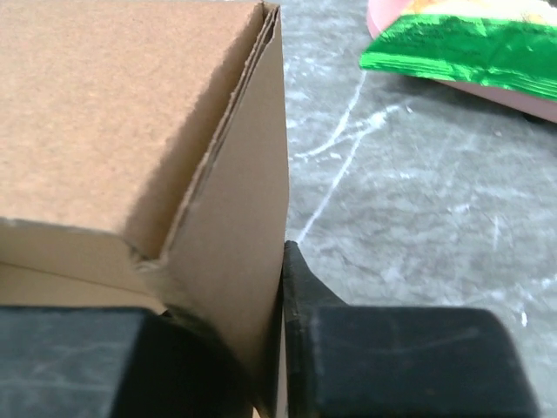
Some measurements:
Horizontal move in the image needed to bring the green snack packet seen at x=484, y=43 to the box seen at x=144, y=160: left.
The way the green snack packet seen at x=484, y=43 must go, vertically in the frame, to land at the box seen at x=144, y=160 is down.
the box seen at x=144, y=160 is the destination; in depth from the camera, the green snack packet seen at x=484, y=43 goes closer
